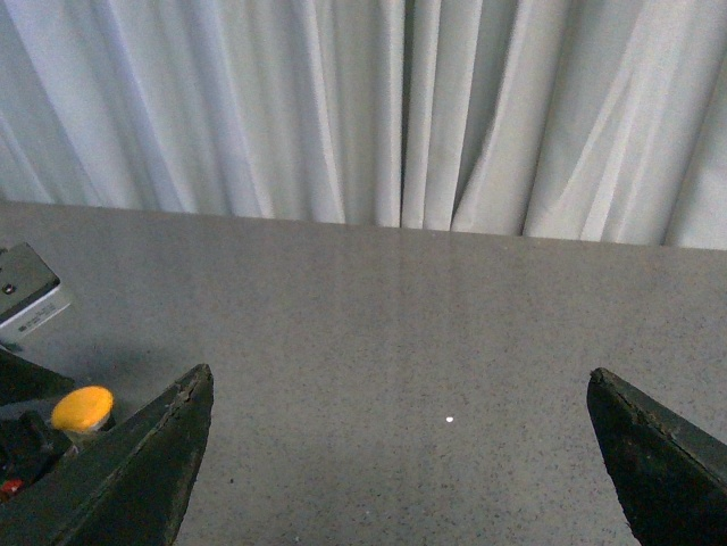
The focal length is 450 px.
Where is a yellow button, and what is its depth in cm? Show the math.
Location: (86, 406)
Opposite edges: (53, 408), (110, 408)
Size in the image = 110 - 53 = 57 px
Physical size ≈ 3.9 cm
Depth = focal length * physical size / size in the image = 450 * 3.9 / 57 = 30.8 cm
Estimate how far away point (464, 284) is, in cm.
55.9
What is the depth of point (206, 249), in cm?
65.5
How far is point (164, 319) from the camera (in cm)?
51.3
